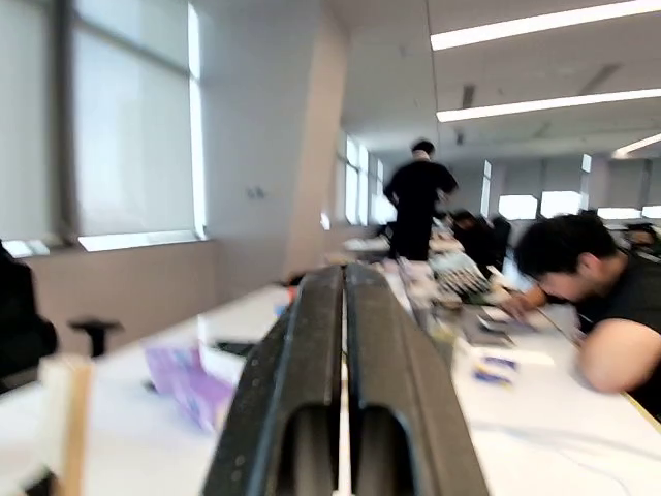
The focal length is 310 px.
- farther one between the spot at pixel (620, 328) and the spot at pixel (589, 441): The spot at pixel (620, 328)
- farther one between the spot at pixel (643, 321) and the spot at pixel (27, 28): The spot at pixel (27, 28)
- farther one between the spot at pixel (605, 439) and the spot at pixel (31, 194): The spot at pixel (31, 194)
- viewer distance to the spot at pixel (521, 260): 90 cm
